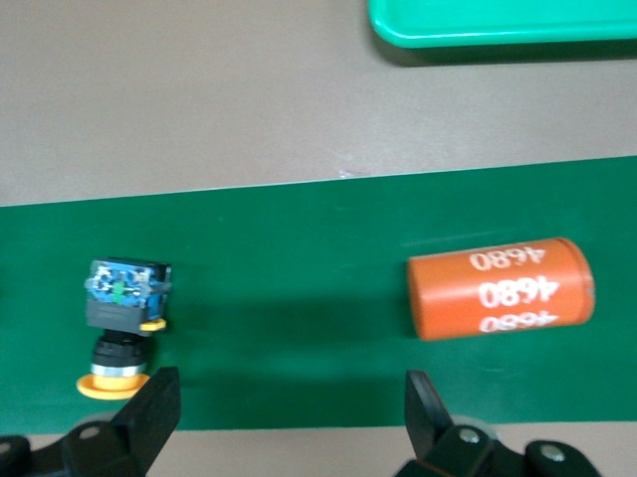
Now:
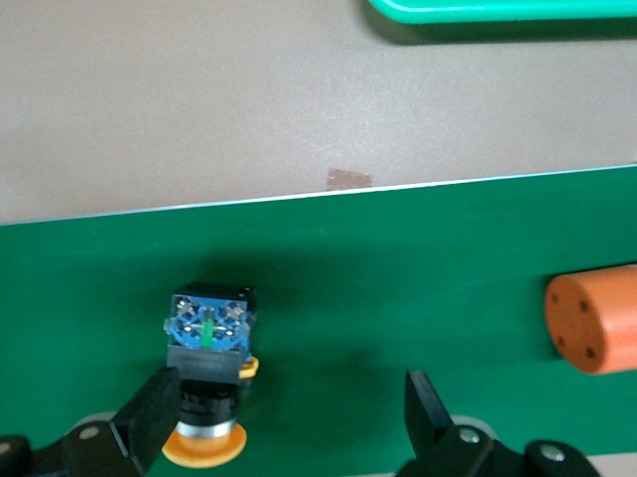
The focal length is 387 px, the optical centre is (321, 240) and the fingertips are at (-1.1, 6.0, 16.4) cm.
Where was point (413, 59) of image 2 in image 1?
[416, 78]
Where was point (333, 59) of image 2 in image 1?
[347, 79]
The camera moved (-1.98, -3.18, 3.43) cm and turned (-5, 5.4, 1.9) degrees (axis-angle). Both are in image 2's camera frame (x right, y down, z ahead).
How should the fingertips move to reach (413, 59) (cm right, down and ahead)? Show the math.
In image 1: (416, 78)
Lens distortion: small
Without the rotation = (416, 78) rotated by (5, -5.4, -1.9) degrees = (375, 38)
Shift in x = 375 − 413 = -38 px
Pixels from centre = 375 − 321 = 54 px
Depth = (focal length × move right − pixels from centre × move ahead) ÷ shift = (387 × (-1.98) − 54 × 3.43) ÷ (-38) = (-766.26 − 185.22) ÷ (-38) = -951.48 ÷ (-38) = 25.0 cm
Right of the camera = (x − centre x) × depth ÷ focal length = (413 − 321) × 25.0 ÷ 387 = 5.9 cm
Down from the camera = (y − centre y) × depth ÷ focal length = (59 − 240) × 25.0 ÷ 387 = -11.7 cm
Offset = (right, down, depth) − fingertips = (5.9, -11.7, 25.0) − (-1.1, 6.0, 16.4) = (7.0, -17.7, 8.6) cm
Between the fingers? no
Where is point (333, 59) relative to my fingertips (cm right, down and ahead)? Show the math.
In image 1: (347, 79)
Lens distortion: small
Without the rotation = (347, 79) rotated by (5, -5.4, -1.9) degrees = (305, 38)
Shift in x = 305 − 333 = -28 px
Pixels from centre = 305 − 321 = -16 px
Depth = (focal length × move right − pixels from centre × move ahead) ÷ shift = (387 × (-1.98) − (-16) × 3.43) ÷ (-28) = (-766.26 − (-54.88)) ÷ (-28) = -711.38 ÷ (-28) = 25.4 cm
Right of the camera = (x − centre x) × depth ÷ focal length = (333 − 321) × 25.4 ÷ 387 = 0.8 cm
Down from the camera = (y − centre y) × depth ÷ focal length = (59 − 240) × 25.4 ÷ 387 = -11.9 cm
Offset = (right, down, depth) − fingertips = (0.8, -11.9, 25.4) − (-1.1, 6.0, 16.4) = (1.9, -17.9, 9.0) cm
Between the fingers? no
